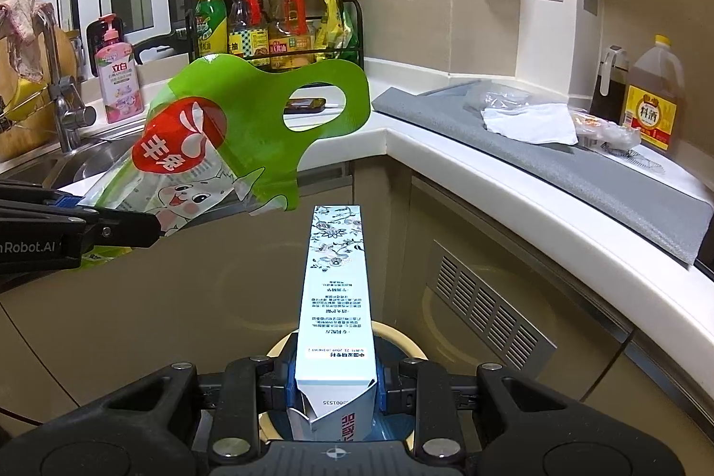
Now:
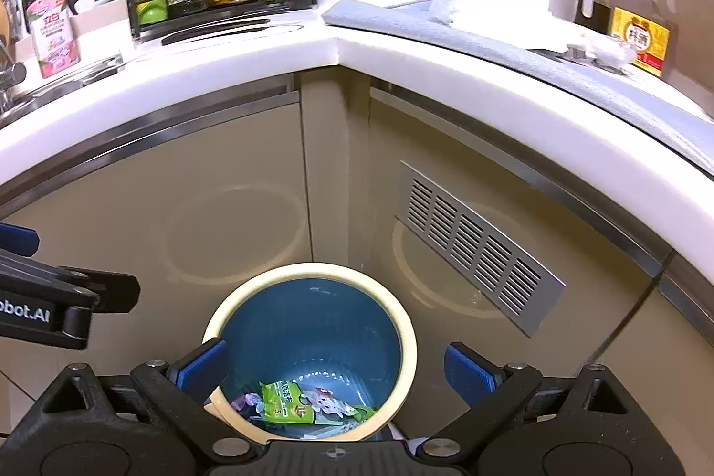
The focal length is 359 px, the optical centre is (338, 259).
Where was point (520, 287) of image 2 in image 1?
[522, 347]
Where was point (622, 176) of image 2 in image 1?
[596, 268]
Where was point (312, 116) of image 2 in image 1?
[361, 196]
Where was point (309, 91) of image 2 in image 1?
[360, 175]
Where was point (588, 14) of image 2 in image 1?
[604, 92]
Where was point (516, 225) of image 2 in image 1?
[520, 299]
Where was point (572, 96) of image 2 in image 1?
[570, 197]
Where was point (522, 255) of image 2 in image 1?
[524, 323]
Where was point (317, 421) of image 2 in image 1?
hidden
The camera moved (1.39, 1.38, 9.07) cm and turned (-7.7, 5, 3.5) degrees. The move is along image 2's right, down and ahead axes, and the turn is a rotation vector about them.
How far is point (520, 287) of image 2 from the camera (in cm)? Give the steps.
Same point in image 1: (522, 347)
Lens distortion: too large to triangulate
Estimated depth ≈ 31.1 cm
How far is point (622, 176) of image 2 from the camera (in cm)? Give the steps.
Same point in image 1: (596, 268)
Lens distortion: too large to triangulate
Estimated depth ≈ 16.8 cm
